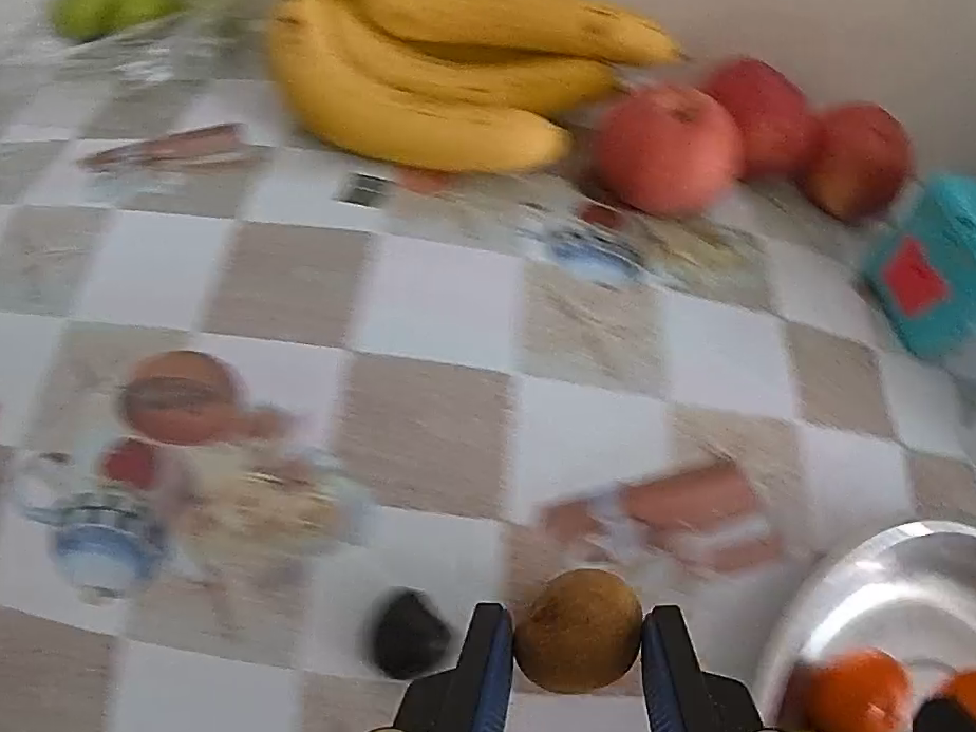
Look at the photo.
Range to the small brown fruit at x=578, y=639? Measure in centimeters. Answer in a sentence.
The depth of the small brown fruit at x=578, y=639 is 11.9 cm.

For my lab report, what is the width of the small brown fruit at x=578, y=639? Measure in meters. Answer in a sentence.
The real-world width of the small brown fruit at x=578, y=639 is close to 0.023 m.

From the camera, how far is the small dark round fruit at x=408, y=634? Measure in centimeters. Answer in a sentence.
The camera sees the small dark round fruit at x=408, y=634 at a depth of 18.7 cm.

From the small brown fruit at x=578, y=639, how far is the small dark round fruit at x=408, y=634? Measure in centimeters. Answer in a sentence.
Taking depth into account, the small brown fruit at x=578, y=639 and the small dark round fruit at x=408, y=634 are 8.6 cm apart.

